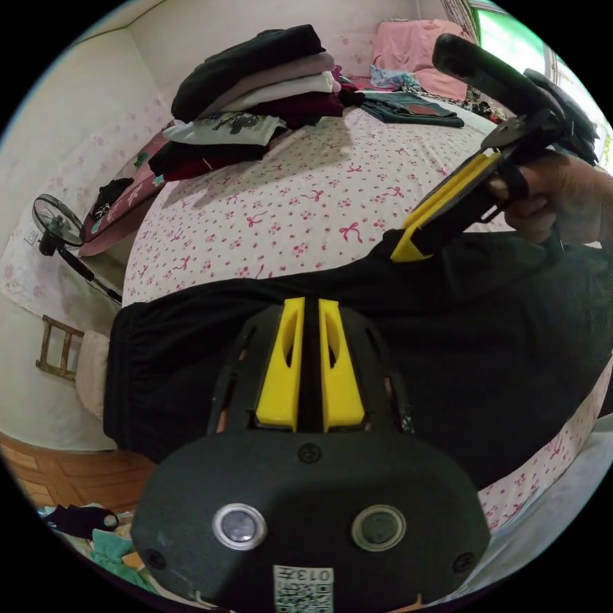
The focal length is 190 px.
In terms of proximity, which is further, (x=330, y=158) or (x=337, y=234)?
(x=330, y=158)

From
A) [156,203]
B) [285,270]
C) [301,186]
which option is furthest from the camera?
[156,203]

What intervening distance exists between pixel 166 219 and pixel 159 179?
2.578 feet

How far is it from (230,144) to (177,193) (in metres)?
0.234

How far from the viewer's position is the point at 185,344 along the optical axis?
0.629 feet

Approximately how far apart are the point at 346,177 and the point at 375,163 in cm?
7.8

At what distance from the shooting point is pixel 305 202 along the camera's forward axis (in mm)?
287

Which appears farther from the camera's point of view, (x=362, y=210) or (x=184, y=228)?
(x=184, y=228)

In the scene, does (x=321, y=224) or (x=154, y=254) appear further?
(x=154, y=254)

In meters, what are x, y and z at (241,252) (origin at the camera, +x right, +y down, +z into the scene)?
(-0.098, -0.080, 0.275)

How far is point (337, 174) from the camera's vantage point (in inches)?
11.92

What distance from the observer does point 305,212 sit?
27.7 centimetres

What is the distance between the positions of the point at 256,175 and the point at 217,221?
14.0cm

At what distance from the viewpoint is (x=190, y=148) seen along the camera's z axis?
0.320 meters

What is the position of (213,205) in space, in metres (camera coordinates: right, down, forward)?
(-0.194, -0.208, 0.346)

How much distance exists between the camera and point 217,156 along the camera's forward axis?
0.353m

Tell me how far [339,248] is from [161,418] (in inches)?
11.98

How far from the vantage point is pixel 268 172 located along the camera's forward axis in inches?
13.84

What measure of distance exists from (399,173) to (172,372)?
0.460 metres

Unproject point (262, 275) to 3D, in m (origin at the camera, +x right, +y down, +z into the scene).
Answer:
(-0.058, -0.041, 0.251)

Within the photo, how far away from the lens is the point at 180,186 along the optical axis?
0.447 metres

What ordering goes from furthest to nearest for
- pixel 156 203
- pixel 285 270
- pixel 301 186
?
pixel 156 203 > pixel 301 186 > pixel 285 270

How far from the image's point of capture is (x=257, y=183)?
342 millimetres
